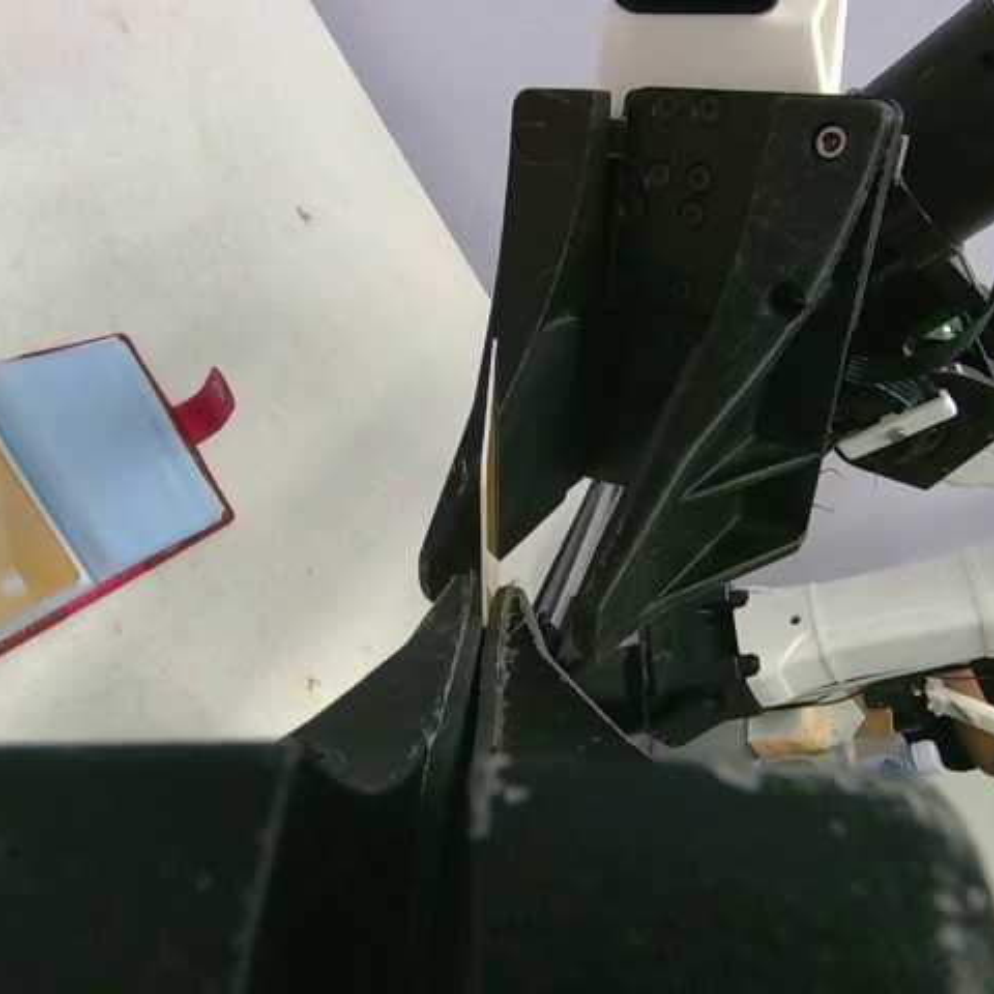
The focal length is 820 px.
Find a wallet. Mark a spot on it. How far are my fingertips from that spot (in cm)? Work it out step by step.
Where the fingertips would meet: at (488, 600), depth ≈ 14.9 cm
Wallet: at (30, 481), depth ≈ 31.9 cm
Forward = object depth − fingertip depth = 31.9 − 14.9 = 17.0 cm
Right of the fingertips ≈ -18.7 cm
Down from the fingertips ≈ -2.7 cm
Straight-line distance = √(forward² + right² + down²) = √(17.0² + (-18.7)² + (-2.7)²) = 25.4 cm
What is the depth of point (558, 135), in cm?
18.7
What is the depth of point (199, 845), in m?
0.031
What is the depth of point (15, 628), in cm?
29.6
